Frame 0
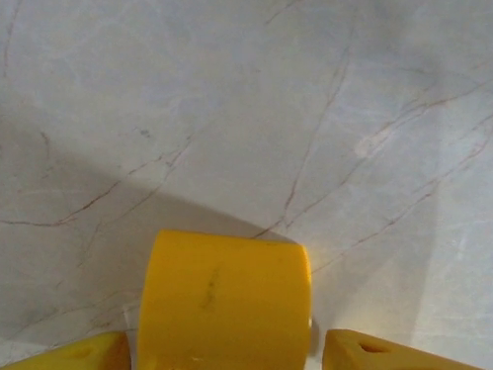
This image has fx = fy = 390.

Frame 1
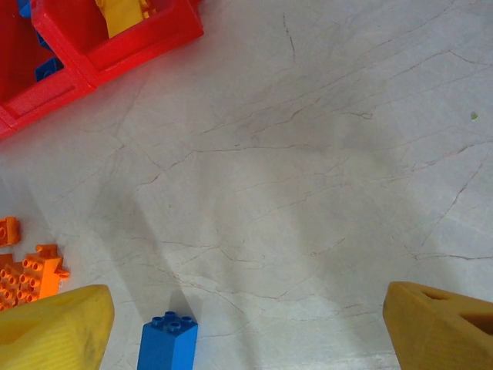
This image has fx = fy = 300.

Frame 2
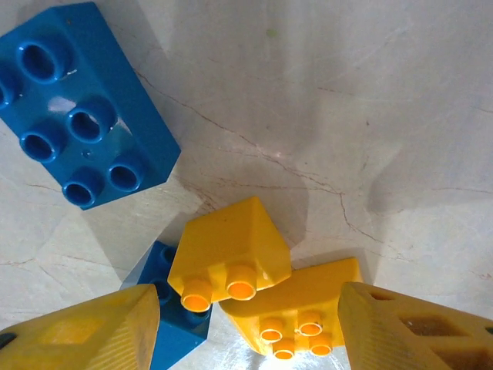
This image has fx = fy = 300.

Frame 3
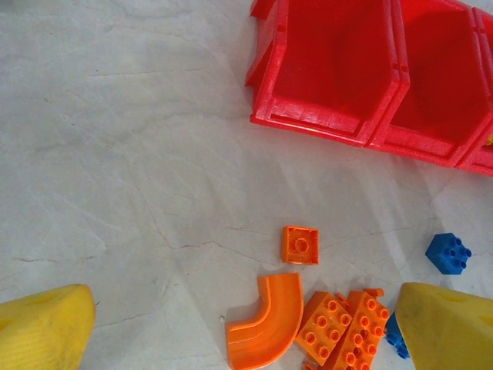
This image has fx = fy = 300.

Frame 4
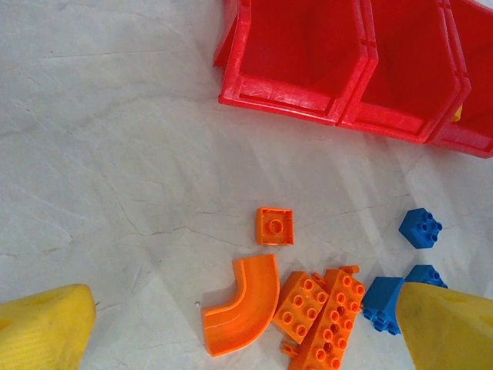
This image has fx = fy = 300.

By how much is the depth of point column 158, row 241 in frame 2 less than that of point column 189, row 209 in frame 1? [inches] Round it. 6 inches.
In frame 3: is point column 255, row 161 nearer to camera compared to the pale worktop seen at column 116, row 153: No.
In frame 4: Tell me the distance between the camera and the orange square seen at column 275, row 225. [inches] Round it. About 11 inches.
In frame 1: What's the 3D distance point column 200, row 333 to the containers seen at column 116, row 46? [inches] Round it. About 10 inches.
